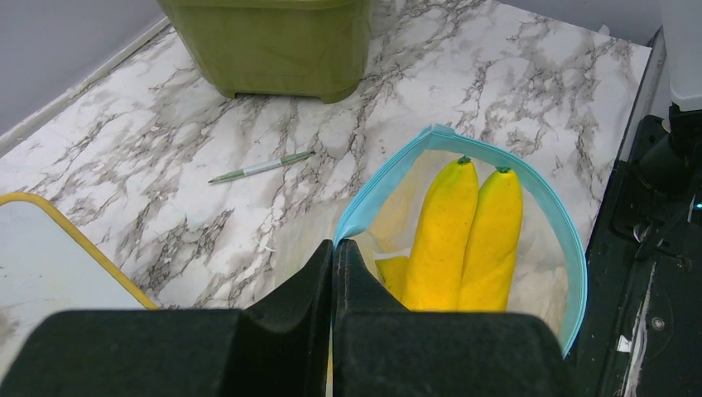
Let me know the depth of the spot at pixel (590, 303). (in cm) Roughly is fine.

37 cm

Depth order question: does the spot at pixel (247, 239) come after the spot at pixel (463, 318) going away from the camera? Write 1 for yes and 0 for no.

1

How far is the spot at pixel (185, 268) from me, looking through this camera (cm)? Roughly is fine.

40 cm

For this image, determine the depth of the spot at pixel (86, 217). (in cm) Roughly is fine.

43 cm

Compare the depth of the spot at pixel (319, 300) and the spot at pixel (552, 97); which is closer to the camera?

the spot at pixel (319, 300)

